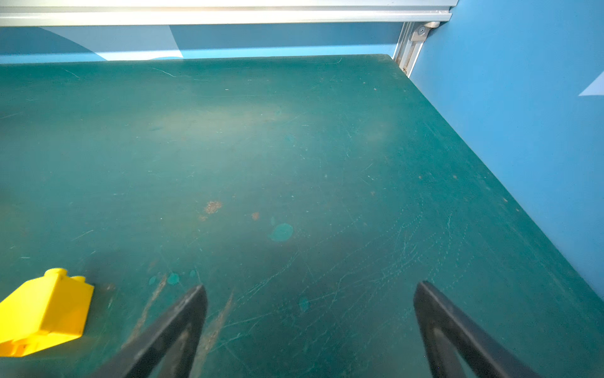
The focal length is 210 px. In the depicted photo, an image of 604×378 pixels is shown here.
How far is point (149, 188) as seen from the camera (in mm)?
205

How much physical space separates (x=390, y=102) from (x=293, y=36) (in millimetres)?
201

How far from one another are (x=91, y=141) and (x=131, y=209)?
117mm

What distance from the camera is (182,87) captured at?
12.36 inches

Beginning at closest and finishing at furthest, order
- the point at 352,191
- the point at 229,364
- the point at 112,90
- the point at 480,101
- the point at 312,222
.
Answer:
the point at 229,364 → the point at 312,222 → the point at 352,191 → the point at 480,101 → the point at 112,90

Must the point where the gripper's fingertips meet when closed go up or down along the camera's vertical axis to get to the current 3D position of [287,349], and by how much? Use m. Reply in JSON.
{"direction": "down", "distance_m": 0.055}

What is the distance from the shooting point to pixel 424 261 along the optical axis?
0.17 m

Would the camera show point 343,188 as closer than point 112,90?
Yes

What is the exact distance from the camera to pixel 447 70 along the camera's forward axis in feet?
1.07

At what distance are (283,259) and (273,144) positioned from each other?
0.13 meters

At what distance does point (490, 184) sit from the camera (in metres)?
0.23

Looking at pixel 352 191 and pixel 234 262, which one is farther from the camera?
pixel 352 191

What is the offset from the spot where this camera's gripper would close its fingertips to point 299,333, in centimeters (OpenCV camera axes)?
(-0.1, 4.9, 4.7)

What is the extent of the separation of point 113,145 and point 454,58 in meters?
0.47

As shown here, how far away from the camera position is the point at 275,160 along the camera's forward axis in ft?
0.77

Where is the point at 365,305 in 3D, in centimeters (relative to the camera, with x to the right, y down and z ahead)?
(4.5, 8.8, 15.4)

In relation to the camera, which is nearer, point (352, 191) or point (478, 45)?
point (352, 191)

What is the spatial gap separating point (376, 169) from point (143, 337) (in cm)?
21.9

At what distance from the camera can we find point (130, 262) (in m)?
0.16

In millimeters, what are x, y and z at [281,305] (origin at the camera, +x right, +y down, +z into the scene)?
(-15, 87, 151)

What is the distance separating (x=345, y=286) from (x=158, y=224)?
164 mm

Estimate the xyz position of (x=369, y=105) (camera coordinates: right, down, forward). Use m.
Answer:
(0.097, -0.095, 0.309)

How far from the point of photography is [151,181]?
21.1cm

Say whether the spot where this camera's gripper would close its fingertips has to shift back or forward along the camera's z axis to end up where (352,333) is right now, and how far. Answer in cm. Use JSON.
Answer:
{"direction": "forward", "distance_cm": 4.9}

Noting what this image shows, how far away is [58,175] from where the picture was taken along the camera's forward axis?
0.21 m

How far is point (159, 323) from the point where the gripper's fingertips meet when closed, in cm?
5.2

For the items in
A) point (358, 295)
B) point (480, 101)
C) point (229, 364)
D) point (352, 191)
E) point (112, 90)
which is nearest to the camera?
point (229, 364)
